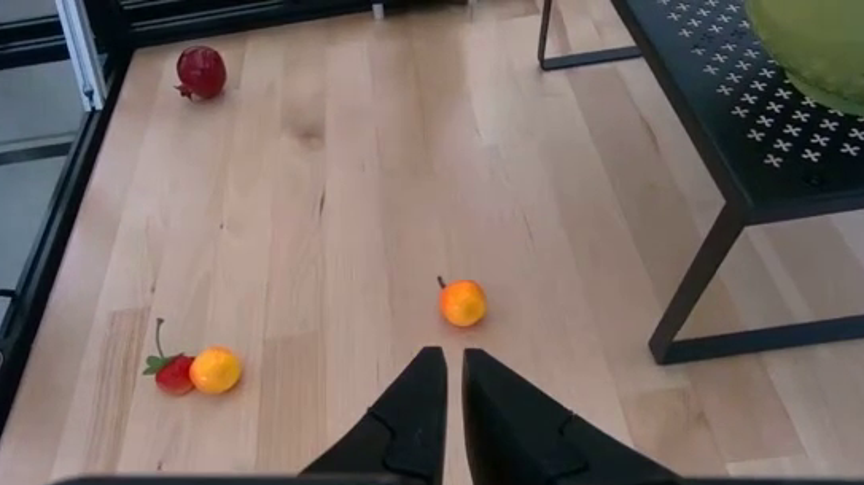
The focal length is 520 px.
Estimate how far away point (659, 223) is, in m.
0.393
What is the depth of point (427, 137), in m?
0.471
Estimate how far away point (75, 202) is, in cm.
47.9
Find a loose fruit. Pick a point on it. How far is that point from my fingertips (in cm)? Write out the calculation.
Where the fingertips would meet: at (457, 372), depth ≈ 10.9 cm
Loose fruit: at (462, 302), depth ≈ 34.6 cm
Ahead = object depth - fingertip depth = 34.6 - 10.9 = 23.7 cm
Right of the fingertips ≈ 2.6 cm
Down from the fingertips ≈ -0.6 cm
Total distance = sqrt(ahead^2 + right^2 + down^2) = sqrt(23.7^2 + 2.6^2 + (-0.6)^2) = 23.8 cm
